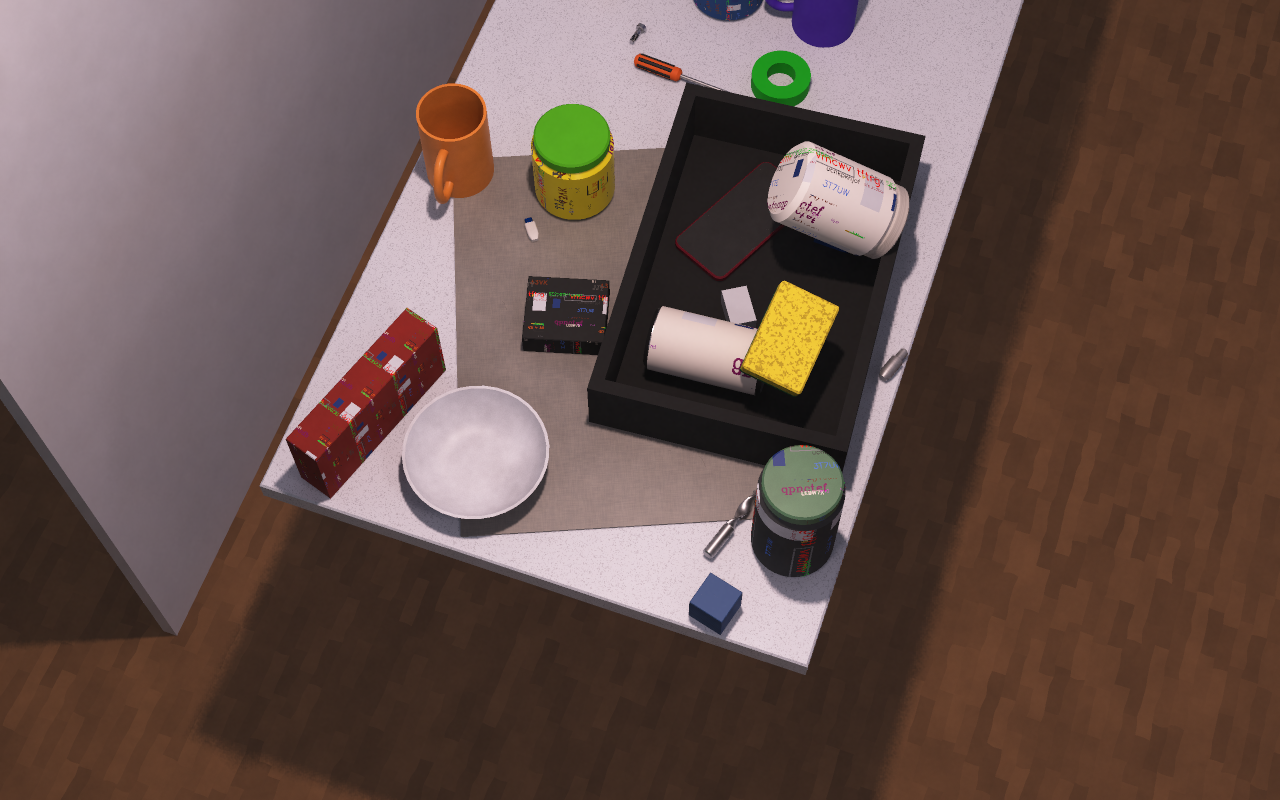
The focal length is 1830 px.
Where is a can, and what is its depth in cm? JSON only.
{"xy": [700, 349], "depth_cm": 182.4}
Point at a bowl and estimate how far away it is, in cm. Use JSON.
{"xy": [475, 452], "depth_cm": 184.1}
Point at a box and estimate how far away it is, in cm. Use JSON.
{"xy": [565, 315], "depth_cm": 188.3}
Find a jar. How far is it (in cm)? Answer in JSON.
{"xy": [797, 510], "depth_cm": 166.2}
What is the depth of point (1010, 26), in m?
2.086
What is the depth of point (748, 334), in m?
1.829
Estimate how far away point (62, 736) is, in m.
2.400
